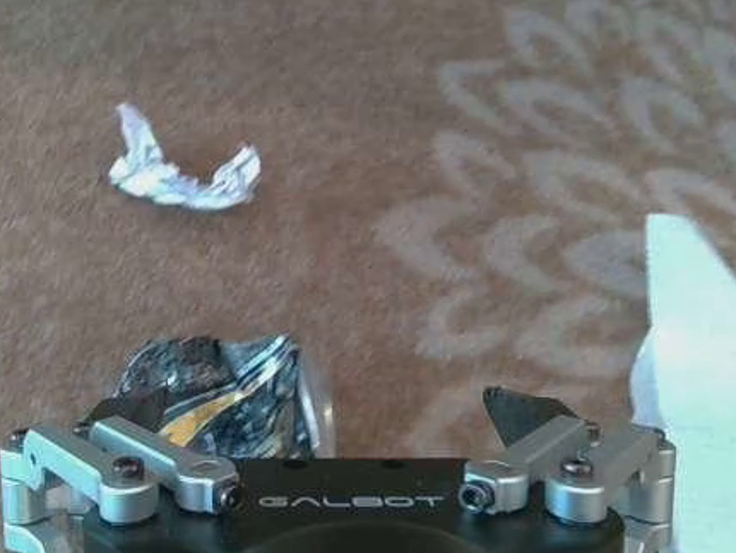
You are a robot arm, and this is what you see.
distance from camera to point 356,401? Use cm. 28.4 centimeters
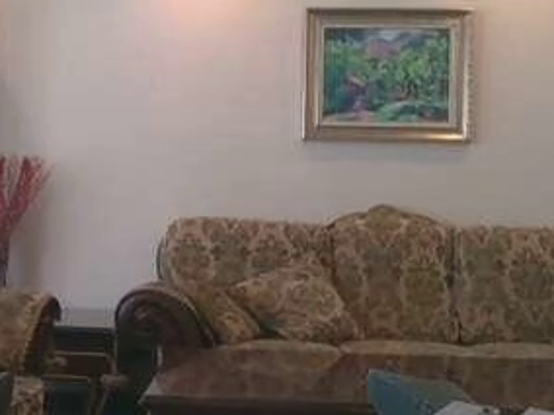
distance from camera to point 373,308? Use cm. 328.9 centimeters
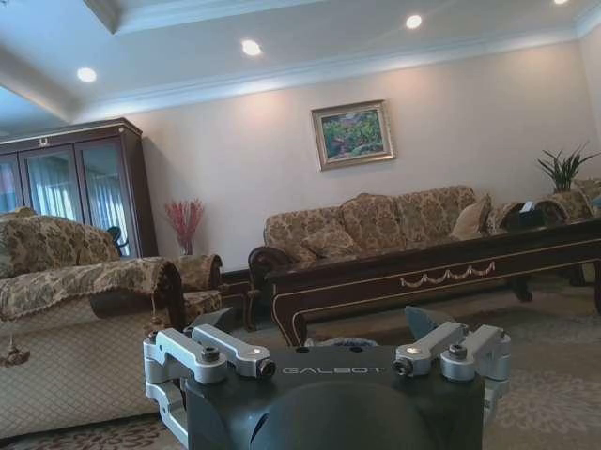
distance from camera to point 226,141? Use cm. 368.3 centimeters
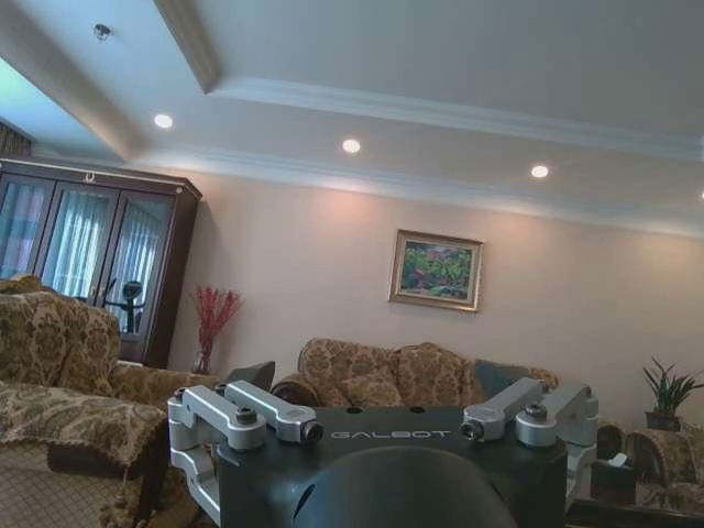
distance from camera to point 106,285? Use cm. 317.0 centimeters
